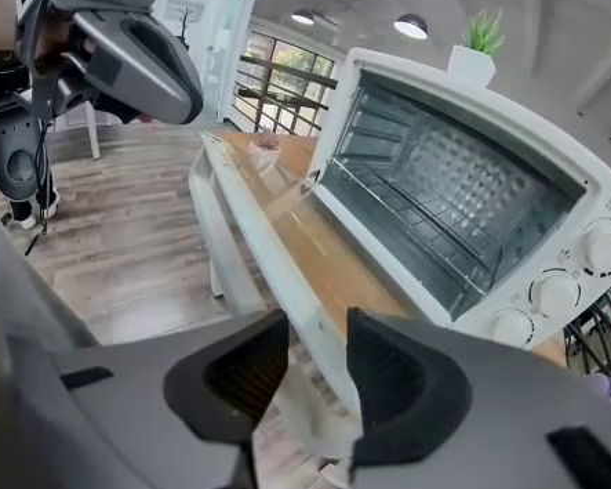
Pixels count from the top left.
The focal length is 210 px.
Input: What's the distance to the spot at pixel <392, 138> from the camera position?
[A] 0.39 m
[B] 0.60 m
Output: [A] 0.39 m
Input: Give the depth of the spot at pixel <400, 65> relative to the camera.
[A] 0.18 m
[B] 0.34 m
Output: [A] 0.18 m
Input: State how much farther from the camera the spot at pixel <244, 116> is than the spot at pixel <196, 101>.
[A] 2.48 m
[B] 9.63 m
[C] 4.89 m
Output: [A] 2.48 m
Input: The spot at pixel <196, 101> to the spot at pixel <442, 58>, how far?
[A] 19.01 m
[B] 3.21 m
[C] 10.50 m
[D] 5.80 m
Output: [D] 5.80 m
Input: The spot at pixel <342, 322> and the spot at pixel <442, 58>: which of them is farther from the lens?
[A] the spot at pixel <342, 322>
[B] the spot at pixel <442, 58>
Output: [B] the spot at pixel <442, 58>
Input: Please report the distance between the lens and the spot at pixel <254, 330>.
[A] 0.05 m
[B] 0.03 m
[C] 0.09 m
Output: [C] 0.09 m
